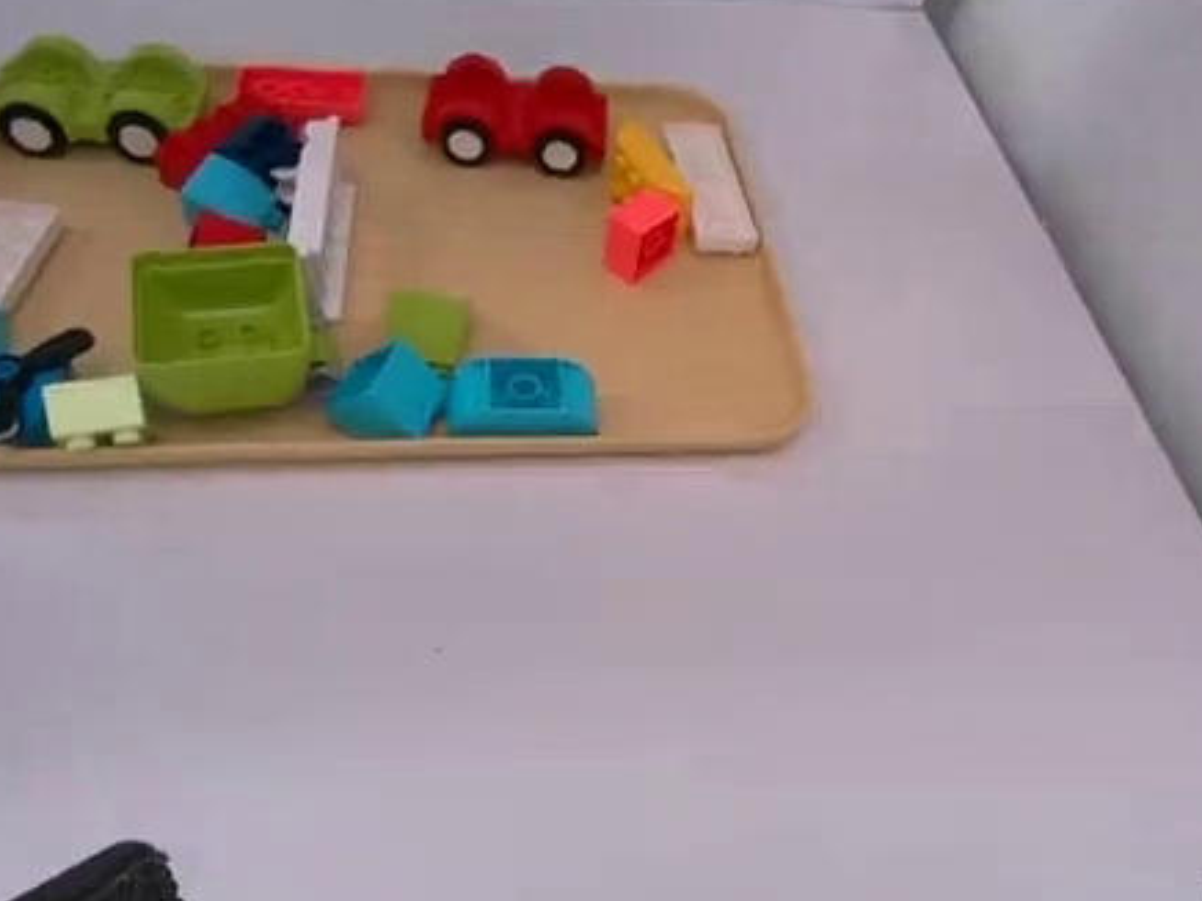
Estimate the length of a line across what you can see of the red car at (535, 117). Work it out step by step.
True size ≈ 9.3 cm
Opposite edges: (426, 104), (607, 126)
Apparent size = √((607 − 426)² + (126 − 104)²) = 182 px
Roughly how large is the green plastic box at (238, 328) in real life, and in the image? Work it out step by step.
True size ≈ 6.7 cm
Opposite edges: (133, 336), (309, 324)
Apparent size = √((309 − 133)² + (336 − 324)²) = 176 px
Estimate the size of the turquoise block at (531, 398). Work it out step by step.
True size ≈ 5.9 cm
Opposite edges: (450, 398), (594, 398)
Apparent size = 594 − 450 = 144 px
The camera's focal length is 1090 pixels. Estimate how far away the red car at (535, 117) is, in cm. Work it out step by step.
Depth = focal length × true size ÷ apparent size = 1090 × 9.3 ÷ 182 = 55.7 cm
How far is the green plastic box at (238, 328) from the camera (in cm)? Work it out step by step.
Depth = focal length × true size ÷ apparent size = 1090 × 6.7 ÷ 176 = 41.5 cm
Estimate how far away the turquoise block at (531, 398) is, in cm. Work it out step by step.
Depth = focal length × true size ÷ apparent size = 1090 × 5.9 ÷ 144 = 44.7 cm
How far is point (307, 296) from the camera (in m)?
0.453
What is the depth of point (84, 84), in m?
0.530
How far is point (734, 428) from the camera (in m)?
0.486
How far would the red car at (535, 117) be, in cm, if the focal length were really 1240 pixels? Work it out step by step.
Depth = focal length × true size ÷ apparent size = 1240 × 9.3 ÷ 182 = 63.4 cm
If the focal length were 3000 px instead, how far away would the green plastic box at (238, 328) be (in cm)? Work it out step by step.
Depth = focal length × true size ÷ apparent size = 3000 × 6.7 ÷ 176 = 114.2 cm
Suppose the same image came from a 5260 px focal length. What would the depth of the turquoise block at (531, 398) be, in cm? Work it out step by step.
Depth = focal length × true size ÷ apparent size = 5260 × 5.9 ÷ 144 = 215.5 cm
